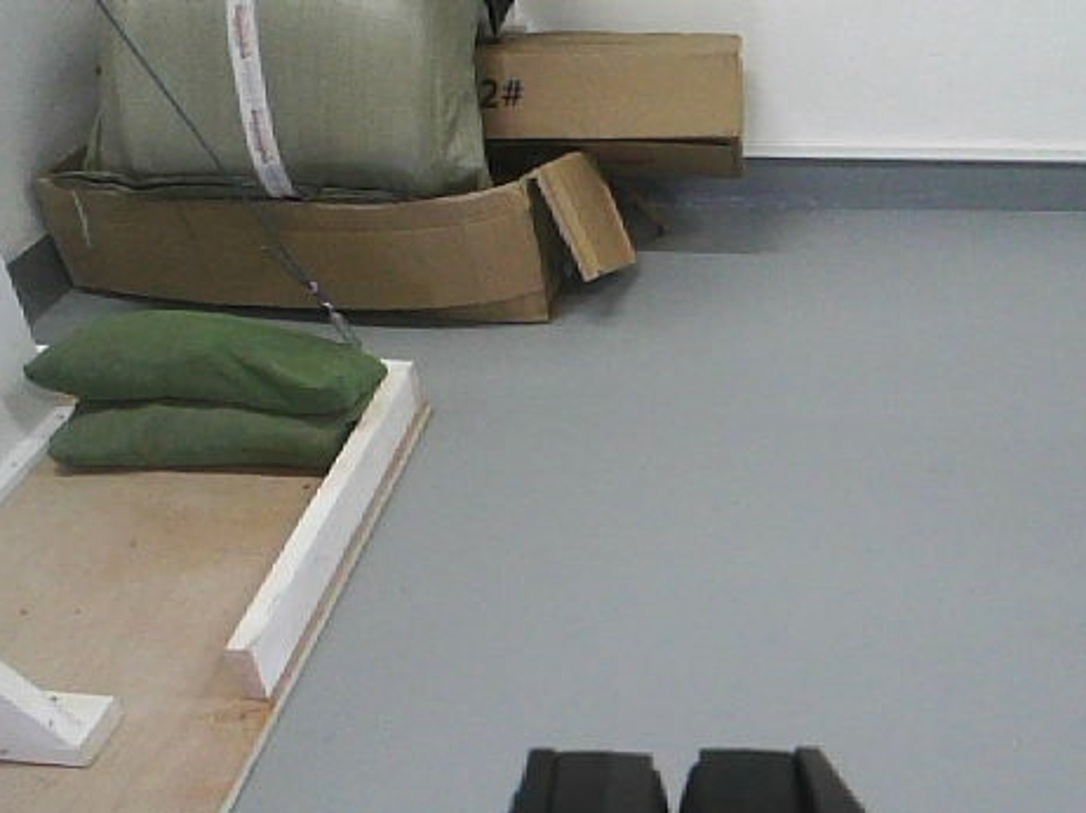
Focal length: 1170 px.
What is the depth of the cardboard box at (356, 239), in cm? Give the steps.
Real span ≈ 102.8 cm
Edge pixels: (58, 244), (627, 236)
Span in the image = √((627 - 58)² + (244 - 236)²) = 569 px
Distance = focal length · real span / span in the image = 1170 · 102.8 / 569 = 211.4 cm
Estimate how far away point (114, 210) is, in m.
2.027
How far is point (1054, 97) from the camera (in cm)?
234.3
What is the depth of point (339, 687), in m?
1.391
